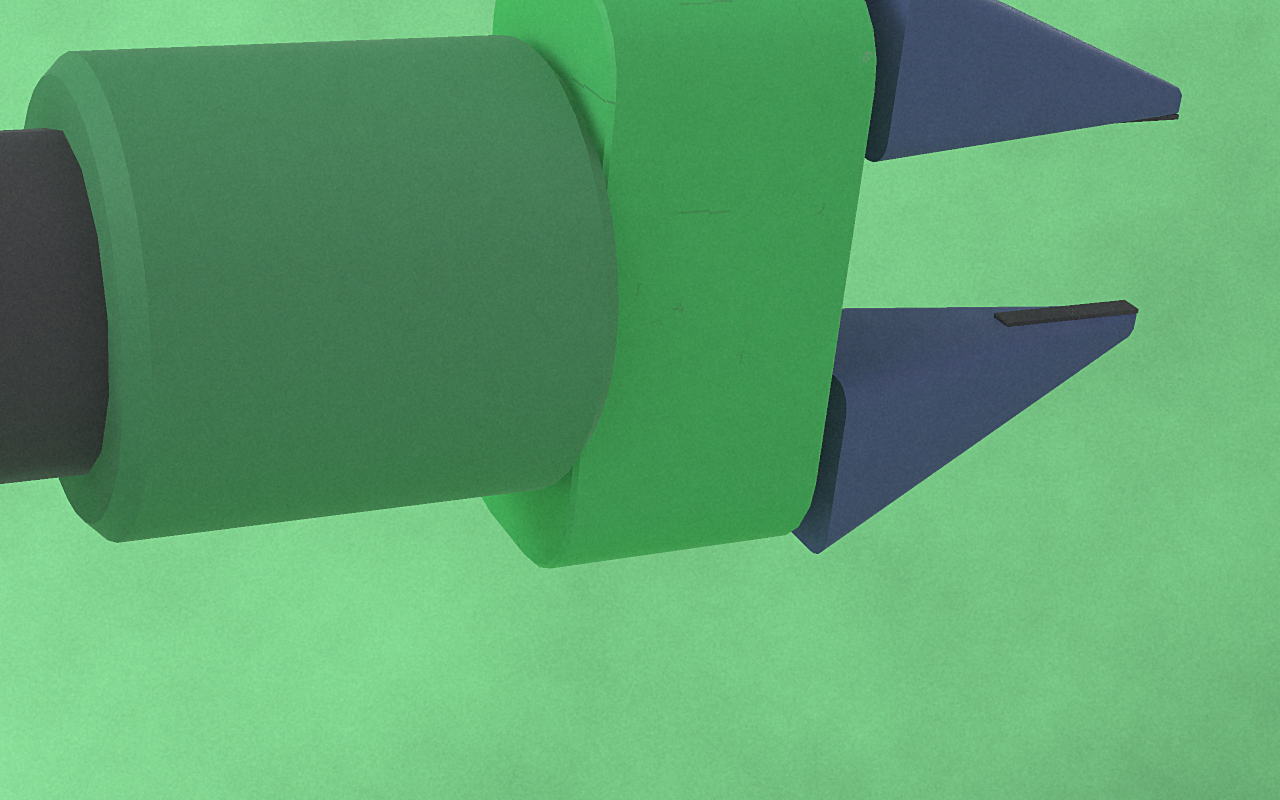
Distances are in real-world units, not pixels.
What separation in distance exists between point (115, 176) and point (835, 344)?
116 millimetres

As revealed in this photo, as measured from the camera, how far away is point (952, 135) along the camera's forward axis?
0.367 m

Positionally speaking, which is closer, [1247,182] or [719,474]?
[719,474]

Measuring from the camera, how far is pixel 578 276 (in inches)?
12.91

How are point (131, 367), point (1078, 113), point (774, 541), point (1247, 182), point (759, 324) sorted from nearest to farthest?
point (131, 367), point (759, 324), point (1078, 113), point (774, 541), point (1247, 182)

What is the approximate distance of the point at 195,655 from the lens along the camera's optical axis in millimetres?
479

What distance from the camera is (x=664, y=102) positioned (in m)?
0.334

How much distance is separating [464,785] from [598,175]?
0.571ft

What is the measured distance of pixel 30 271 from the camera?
0.307 meters

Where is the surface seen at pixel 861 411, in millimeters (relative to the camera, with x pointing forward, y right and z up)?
(380, 35, -2)

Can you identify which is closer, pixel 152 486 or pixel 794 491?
pixel 152 486

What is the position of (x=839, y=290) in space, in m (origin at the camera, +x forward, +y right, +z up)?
(0.361, 0.030, 0.017)

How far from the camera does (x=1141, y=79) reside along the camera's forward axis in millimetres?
392

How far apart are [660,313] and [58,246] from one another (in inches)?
3.49

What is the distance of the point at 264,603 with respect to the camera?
484mm

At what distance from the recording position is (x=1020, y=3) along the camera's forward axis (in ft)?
1.778

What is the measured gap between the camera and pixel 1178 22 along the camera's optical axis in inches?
21.22

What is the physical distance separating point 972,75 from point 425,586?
0.176m

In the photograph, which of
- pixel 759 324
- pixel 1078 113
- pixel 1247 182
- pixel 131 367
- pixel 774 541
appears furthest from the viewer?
pixel 1247 182

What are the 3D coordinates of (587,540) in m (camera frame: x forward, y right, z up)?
(0.362, -0.008, -0.021)

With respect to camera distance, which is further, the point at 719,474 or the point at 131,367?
the point at 719,474

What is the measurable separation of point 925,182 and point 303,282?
239 mm

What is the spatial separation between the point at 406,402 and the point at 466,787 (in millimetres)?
163
